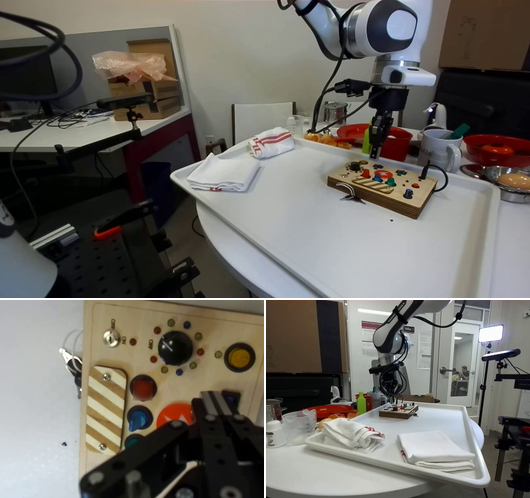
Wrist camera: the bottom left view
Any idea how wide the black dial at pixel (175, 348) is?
2.6 centimetres
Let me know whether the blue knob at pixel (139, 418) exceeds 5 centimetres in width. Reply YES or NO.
NO
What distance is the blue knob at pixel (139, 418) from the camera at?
It's roughly 20.0 centimetres from the lens.
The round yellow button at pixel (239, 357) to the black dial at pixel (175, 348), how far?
Close to 4.9 centimetres.
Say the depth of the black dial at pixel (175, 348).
Its depth is about 17.4 centimetres.
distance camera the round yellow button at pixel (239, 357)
The camera is 17.8 centimetres from the round yellow button at pixel (239, 357).
